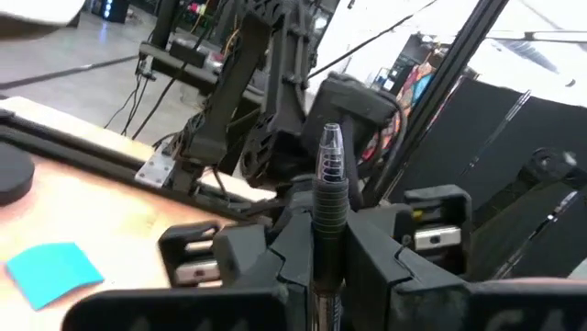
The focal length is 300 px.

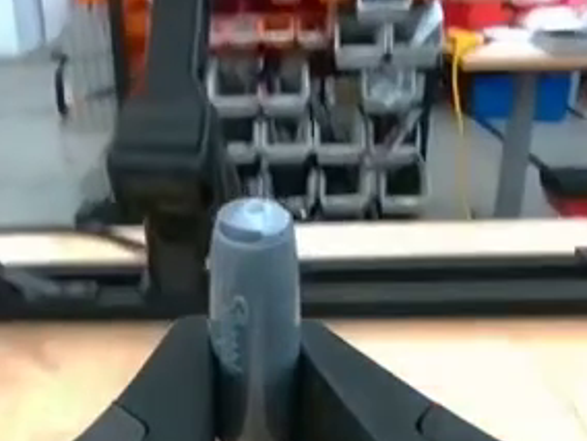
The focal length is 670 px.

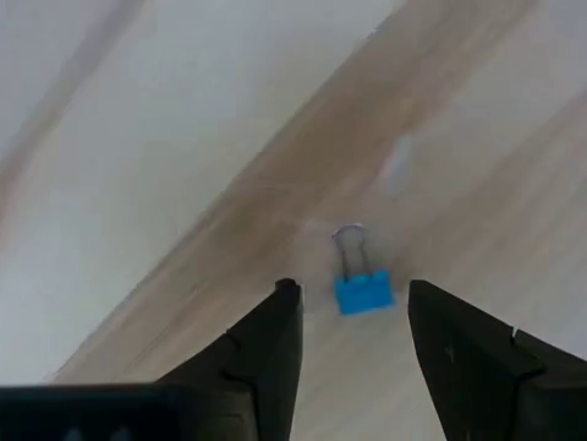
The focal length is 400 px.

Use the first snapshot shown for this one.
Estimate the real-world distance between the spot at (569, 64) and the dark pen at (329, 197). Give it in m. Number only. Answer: 5.05
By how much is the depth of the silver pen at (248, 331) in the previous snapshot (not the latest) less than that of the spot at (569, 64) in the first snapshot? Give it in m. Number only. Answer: 3.54
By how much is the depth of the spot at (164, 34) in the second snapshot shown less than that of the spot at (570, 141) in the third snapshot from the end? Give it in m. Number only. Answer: 1.78
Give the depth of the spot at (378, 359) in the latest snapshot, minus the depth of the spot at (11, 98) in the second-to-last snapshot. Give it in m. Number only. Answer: -4.76
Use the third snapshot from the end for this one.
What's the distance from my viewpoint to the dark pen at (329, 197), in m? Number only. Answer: 0.09
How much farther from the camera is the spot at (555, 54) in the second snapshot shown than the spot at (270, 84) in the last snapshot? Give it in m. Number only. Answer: 1.92
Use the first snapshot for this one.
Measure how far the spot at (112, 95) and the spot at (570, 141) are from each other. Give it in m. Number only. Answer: 4.06
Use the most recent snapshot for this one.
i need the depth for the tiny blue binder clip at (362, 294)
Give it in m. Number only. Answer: 0.11
